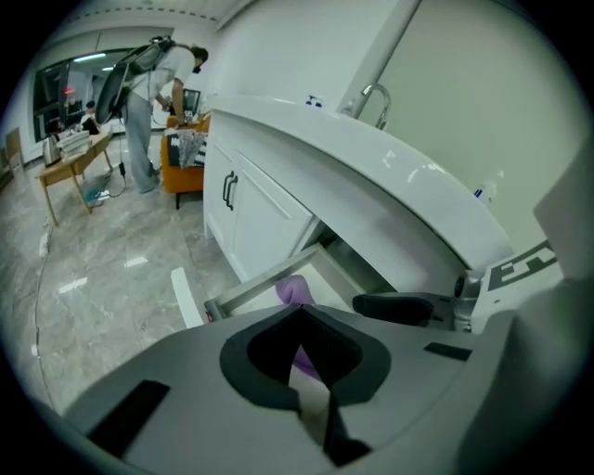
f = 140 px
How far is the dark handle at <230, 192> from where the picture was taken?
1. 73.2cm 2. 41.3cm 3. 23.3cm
2. 41.3cm
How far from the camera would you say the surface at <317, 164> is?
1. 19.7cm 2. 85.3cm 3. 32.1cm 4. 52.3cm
1. 19.7cm
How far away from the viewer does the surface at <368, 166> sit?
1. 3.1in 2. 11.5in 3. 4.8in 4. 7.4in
3. 4.8in
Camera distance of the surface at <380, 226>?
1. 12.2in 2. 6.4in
2. 6.4in
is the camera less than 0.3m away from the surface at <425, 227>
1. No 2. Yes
2. Yes
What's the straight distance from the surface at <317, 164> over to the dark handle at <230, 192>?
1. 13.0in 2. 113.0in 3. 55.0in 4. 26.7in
1. 13.0in
